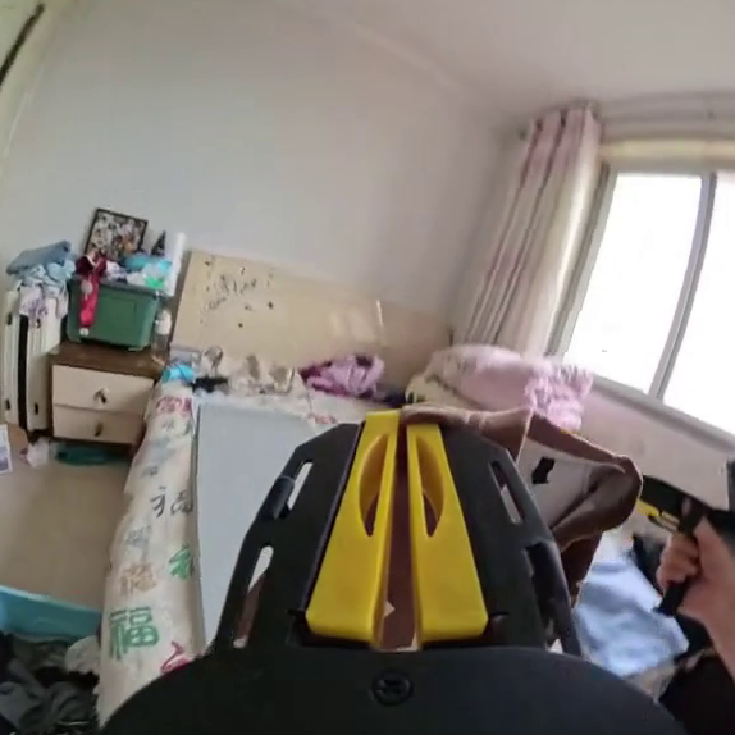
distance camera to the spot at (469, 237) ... 2.7 meters
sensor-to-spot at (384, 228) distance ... 2.4 meters
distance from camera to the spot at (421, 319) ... 2.7 meters
